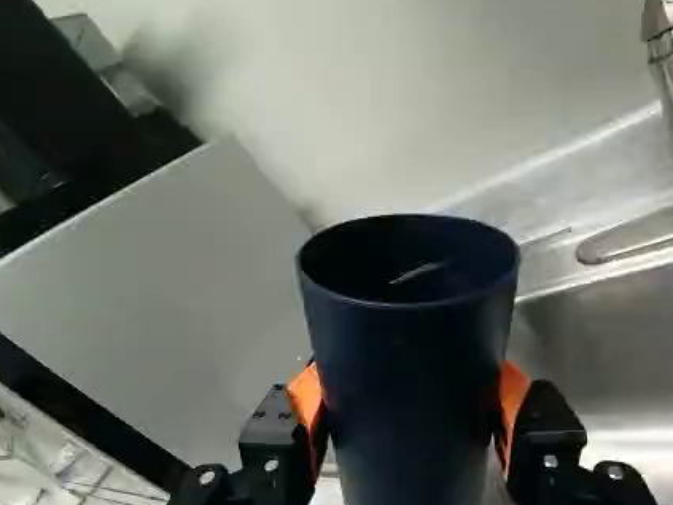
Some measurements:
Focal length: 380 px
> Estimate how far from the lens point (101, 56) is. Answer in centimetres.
That's 53.6 cm.
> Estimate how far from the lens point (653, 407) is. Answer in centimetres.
That's 35.0 cm.
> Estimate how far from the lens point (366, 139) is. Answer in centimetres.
That's 55.4 cm.
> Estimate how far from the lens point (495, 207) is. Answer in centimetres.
That's 48.7 cm.
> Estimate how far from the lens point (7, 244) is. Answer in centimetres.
That's 38.6 cm.
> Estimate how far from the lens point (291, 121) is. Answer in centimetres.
That's 59.6 cm.
